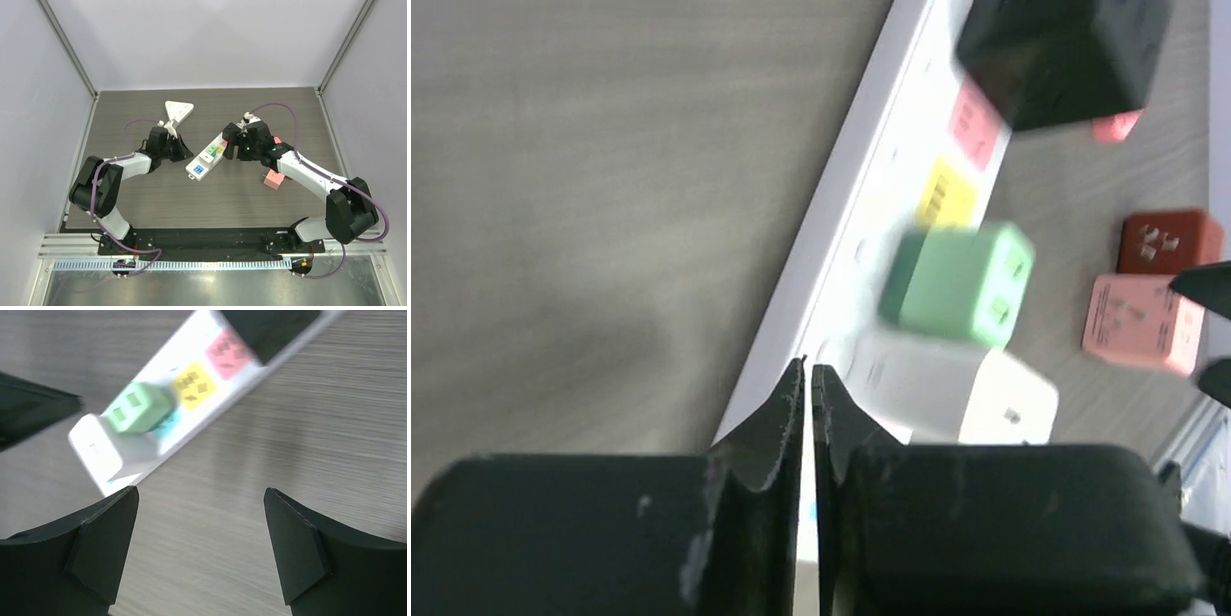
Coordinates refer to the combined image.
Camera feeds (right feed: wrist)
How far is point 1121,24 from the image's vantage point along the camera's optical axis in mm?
186

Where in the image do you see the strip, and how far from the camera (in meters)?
(847, 244), 0.186 meters

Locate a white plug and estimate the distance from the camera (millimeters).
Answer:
(962, 392), 153 millimeters

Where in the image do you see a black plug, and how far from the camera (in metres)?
(1058,58), 0.194 metres

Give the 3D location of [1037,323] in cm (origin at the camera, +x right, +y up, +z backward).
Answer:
(14.6, -0.9, -33.9)

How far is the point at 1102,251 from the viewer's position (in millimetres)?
394

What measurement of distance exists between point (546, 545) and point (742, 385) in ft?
0.520

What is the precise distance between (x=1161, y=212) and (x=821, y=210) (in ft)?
1.058

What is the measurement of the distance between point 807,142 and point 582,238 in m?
0.098

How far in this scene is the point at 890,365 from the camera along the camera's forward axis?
0.583ft

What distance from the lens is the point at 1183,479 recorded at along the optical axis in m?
0.577

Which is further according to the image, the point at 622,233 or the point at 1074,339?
the point at 1074,339

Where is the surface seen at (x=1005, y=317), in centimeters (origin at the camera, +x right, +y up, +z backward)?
(6.4, -0.2, -17.6)

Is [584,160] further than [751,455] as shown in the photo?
Yes

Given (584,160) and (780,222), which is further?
(780,222)

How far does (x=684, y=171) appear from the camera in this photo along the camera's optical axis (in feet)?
0.578

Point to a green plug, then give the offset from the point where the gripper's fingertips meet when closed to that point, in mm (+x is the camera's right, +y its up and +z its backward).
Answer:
(962, 283), offset (52, 28, -25)

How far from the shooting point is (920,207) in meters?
0.209

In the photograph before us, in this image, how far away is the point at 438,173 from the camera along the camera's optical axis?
0.134 m

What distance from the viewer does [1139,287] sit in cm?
36.1

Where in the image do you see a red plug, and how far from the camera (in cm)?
(1170,242), 37.8 cm

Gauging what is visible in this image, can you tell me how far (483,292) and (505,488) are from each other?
135 millimetres
